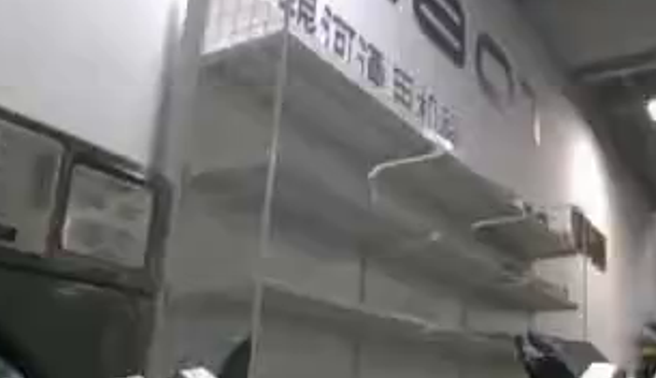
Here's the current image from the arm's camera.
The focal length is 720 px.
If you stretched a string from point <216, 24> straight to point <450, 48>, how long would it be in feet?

4.7 feet.

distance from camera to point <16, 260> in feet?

1.9 feet.

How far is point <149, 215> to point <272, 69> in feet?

3.7 feet.

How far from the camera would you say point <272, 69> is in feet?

5.9 feet.

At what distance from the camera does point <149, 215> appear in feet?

2.3 feet.

